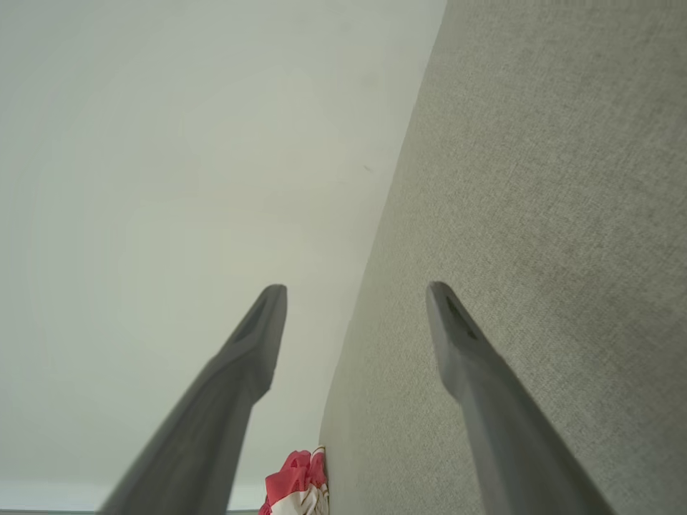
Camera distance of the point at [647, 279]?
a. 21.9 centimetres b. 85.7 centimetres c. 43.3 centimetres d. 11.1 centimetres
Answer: d
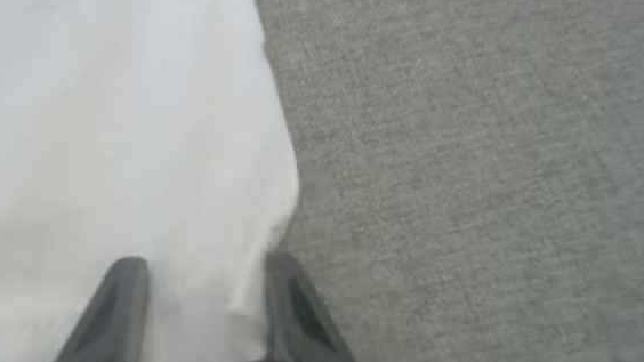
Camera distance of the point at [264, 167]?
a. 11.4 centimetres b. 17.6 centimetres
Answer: a
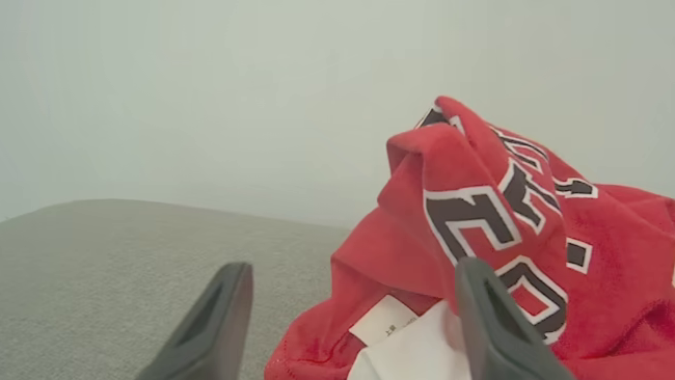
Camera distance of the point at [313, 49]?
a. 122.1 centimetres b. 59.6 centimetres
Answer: b
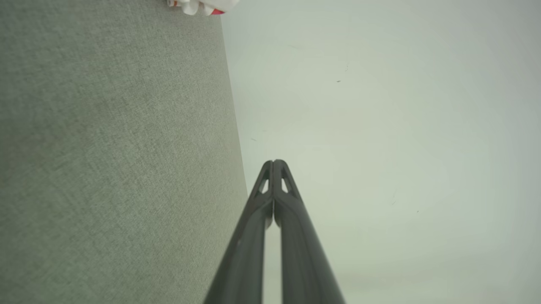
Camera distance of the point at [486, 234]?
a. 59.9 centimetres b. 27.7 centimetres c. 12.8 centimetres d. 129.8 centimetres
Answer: a
